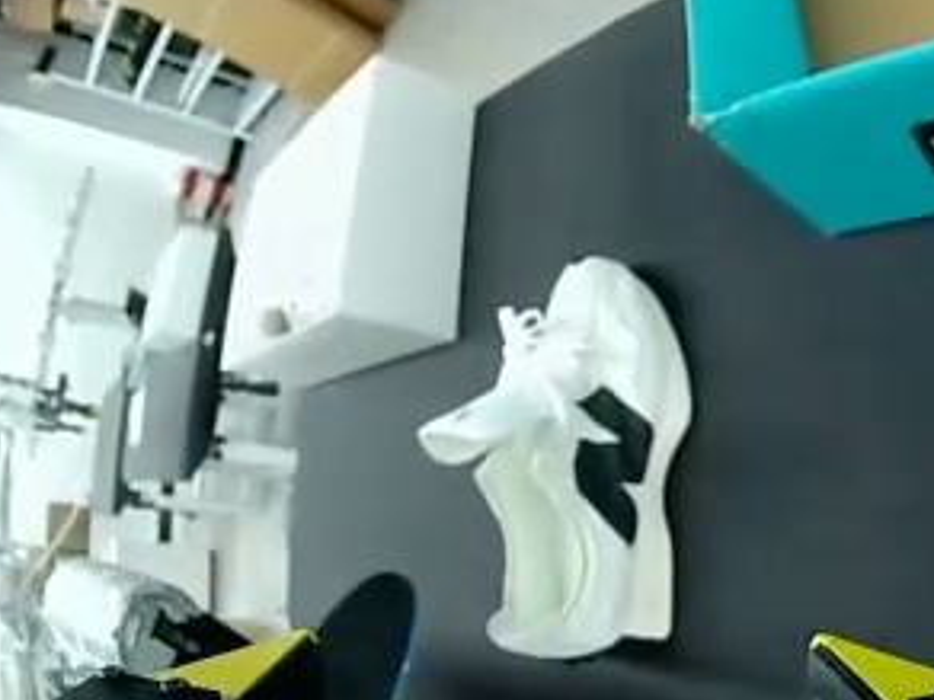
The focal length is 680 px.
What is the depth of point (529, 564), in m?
0.467
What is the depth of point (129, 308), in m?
2.844
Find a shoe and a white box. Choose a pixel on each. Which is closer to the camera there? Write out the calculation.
Shoe: at (580, 423), depth: about 43.9 cm
White box: at (353, 222), depth: about 61.4 cm
Comparison: 43.9 < 61.4
Answer: shoe
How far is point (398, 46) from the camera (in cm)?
288.1
